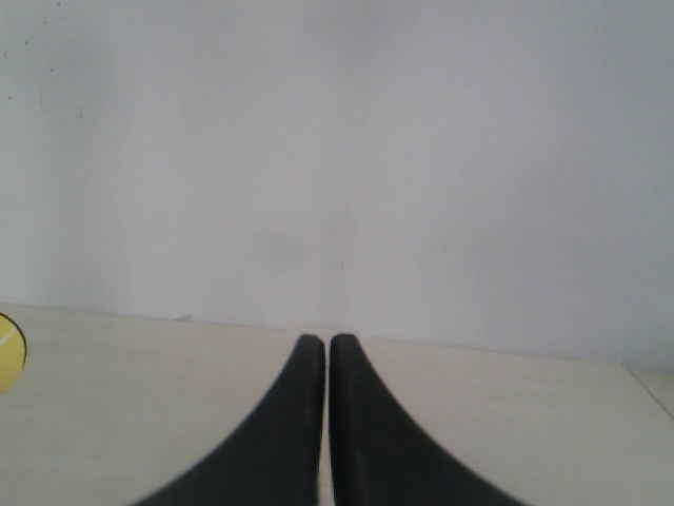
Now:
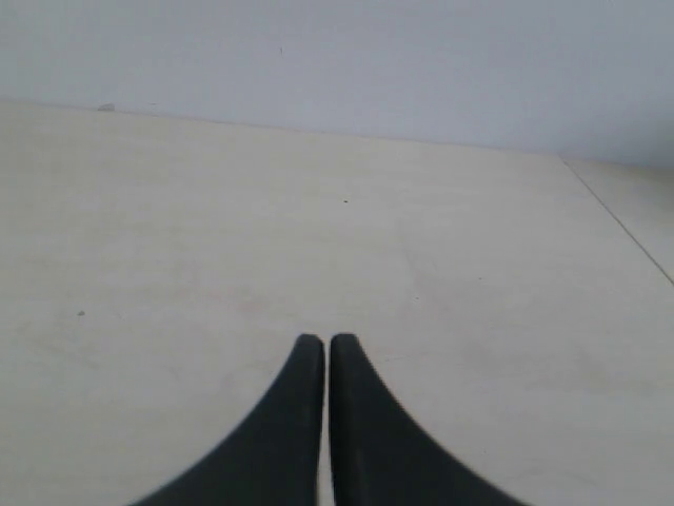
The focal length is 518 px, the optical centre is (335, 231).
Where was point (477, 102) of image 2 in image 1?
[531, 313]
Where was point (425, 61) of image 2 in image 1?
[476, 276]
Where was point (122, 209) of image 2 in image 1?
[191, 429]
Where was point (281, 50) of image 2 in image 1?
[343, 268]
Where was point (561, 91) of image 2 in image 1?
[615, 303]
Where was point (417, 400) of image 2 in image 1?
out of view
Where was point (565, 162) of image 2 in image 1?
[630, 372]
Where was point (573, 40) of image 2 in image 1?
[618, 258]
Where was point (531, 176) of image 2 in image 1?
[596, 389]
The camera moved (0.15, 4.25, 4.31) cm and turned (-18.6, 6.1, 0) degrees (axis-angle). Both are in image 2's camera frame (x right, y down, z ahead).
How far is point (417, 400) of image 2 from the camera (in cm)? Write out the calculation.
Same point in image 1: out of view, so can't triangulate
Depth by eye ≈ 33.6 cm
